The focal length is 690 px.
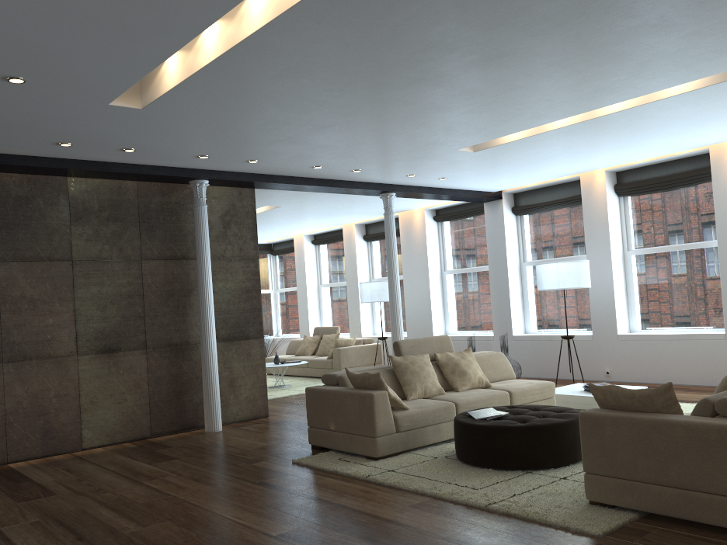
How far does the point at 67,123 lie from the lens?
570 cm

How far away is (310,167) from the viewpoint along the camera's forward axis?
8.15 m

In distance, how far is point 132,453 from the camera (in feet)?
22.4

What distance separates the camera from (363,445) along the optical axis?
5853 mm

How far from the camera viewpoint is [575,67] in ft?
17.1

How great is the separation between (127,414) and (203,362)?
977 mm

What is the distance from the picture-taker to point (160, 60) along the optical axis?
4.44 metres

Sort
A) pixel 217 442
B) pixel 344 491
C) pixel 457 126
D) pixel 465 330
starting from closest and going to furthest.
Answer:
pixel 344 491
pixel 457 126
pixel 217 442
pixel 465 330

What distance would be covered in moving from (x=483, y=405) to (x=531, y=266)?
5.07 metres

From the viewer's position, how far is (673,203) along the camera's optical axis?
9.45 meters

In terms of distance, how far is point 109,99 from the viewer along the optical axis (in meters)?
5.16

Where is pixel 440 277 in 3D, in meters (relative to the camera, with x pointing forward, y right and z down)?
(12.75, 1.43, 0.09)

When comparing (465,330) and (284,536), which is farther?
(465,330)

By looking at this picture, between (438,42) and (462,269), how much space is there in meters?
8.11

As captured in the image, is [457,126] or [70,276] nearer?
[457,126]

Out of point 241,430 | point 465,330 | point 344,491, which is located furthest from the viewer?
point 465,330

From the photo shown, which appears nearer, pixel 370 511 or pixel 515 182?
pixel 370 511

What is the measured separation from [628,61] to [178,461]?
5.09 metres

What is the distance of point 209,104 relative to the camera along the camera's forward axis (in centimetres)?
545

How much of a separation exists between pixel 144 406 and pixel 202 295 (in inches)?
54.7

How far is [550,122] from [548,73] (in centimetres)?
158

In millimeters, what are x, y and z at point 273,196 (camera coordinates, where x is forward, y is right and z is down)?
(10074, -1313, -1108)

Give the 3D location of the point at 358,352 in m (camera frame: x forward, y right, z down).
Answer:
(12.52, -0.09, 1.46)
